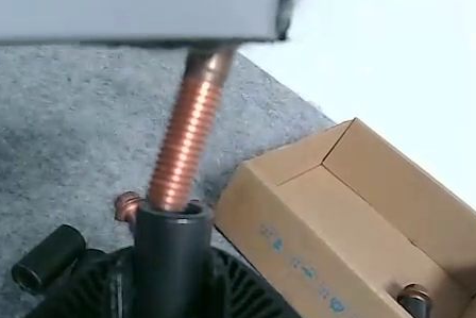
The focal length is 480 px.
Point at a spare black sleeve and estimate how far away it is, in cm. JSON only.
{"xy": [49, 260], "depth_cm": 22.6}
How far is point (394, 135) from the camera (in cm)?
45.3
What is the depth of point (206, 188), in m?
0.328
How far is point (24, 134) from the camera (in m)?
0.303
